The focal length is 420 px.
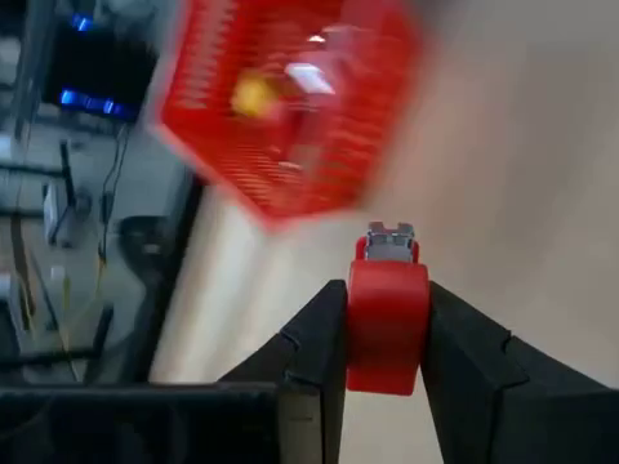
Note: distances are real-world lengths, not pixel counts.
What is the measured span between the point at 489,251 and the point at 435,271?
2.6cm

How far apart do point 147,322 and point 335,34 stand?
0.277 metres

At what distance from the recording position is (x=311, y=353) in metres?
0.068

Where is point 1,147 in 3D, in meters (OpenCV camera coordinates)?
(-1.722, -0.474, 2.479)

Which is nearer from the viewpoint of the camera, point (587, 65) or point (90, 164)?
point (587, 65)

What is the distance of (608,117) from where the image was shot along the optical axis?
13.7 centimetres

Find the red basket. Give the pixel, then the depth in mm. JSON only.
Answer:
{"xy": [295, 105], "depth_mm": 253}

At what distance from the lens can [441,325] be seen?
3.15 inches

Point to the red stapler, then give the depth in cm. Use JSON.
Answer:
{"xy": [387, 316], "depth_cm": 8.5}

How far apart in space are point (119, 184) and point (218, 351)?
2.554 meters

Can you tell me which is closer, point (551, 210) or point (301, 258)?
point (551, 210)

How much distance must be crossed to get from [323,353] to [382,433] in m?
0.154

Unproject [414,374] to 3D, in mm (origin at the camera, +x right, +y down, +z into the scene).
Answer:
(24, 32, 93)

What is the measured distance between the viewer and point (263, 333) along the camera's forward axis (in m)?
0.265

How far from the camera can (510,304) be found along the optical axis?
158 millimetres

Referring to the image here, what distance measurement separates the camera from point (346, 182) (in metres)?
0.216

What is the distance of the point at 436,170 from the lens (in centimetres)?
18.5

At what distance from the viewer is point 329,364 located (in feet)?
0.225

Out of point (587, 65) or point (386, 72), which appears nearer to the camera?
point (587, 65)
